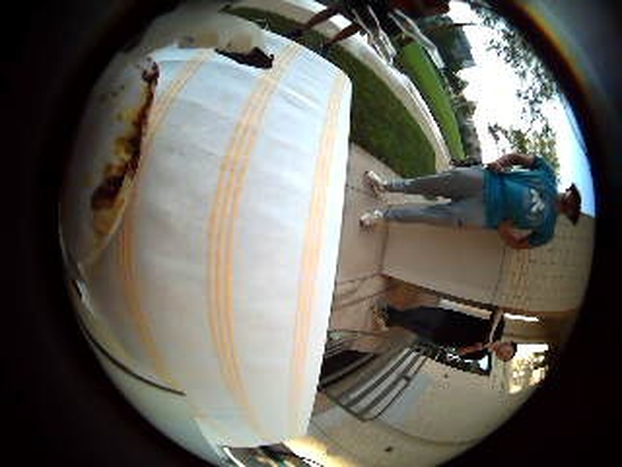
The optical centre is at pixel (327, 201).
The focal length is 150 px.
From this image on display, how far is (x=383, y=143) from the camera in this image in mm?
1448

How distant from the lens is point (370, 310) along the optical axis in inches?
56.41

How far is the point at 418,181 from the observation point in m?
0.996

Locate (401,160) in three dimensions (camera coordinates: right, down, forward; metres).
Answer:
(0.999, -0.700, 1.706)

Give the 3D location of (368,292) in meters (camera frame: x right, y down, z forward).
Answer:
(0.456, 0.819, 1.387)

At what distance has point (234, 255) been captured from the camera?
79 mm

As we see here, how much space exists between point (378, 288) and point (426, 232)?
816 mm

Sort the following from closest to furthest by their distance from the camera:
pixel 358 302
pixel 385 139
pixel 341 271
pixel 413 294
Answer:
pixel 341 271 → pixel 358 302 → pixel 385 139 → pixel 413 294

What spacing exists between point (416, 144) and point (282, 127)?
2863 mm

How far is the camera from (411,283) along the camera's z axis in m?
1.267

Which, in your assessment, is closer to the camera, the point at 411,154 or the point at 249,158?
the point at 249,158

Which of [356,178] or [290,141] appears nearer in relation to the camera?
[290,141]

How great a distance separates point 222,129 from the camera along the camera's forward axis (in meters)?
0.071

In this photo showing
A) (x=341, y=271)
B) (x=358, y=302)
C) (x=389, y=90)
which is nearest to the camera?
(x=341, y=271)

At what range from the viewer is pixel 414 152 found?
204.5 cm

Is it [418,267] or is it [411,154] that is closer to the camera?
[418,267]

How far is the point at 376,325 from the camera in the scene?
1384mm

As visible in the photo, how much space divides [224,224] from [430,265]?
1.495 metres

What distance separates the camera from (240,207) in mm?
81

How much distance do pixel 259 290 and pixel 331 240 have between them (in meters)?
0.069

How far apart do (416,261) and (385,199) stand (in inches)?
27.88

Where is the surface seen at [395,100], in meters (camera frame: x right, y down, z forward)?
(1.099, -1.770, 1.755)

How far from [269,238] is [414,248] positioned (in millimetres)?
1488
